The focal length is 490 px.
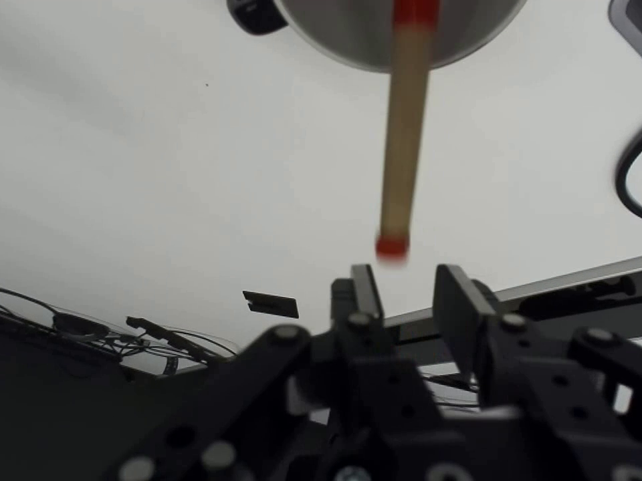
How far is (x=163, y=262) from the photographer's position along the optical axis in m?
0.649

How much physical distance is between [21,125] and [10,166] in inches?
3.53

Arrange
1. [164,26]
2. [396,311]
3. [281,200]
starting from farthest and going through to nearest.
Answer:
[396,311] → [281,200] → [164,26]

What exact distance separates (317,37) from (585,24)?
0.529 feet

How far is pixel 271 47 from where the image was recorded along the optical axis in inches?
12.00

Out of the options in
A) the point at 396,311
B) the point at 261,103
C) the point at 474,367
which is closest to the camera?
the point at 474,367

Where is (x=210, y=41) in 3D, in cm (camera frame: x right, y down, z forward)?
(-6.9, -12.5, 30.9)

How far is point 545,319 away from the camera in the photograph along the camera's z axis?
619 millimetres

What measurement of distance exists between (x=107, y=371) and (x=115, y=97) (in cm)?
101.0

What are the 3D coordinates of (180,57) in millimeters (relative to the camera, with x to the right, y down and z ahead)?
(-93, -122, 325)

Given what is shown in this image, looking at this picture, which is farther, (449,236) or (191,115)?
(449,236)

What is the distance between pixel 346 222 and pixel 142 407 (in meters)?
0.992

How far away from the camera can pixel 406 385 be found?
96 mm

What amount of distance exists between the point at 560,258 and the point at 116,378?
1102 mm

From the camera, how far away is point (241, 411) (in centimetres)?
9.3

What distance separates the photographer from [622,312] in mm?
570

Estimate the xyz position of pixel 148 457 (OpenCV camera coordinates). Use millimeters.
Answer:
(-29, 36, 82)

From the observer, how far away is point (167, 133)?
0.401 metres

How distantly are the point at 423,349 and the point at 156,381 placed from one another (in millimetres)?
854

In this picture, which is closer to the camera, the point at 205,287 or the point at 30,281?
the point at 205,287

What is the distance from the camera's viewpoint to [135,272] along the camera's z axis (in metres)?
0.703

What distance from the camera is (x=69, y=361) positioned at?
116.1cm

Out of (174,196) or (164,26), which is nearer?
(164,26)
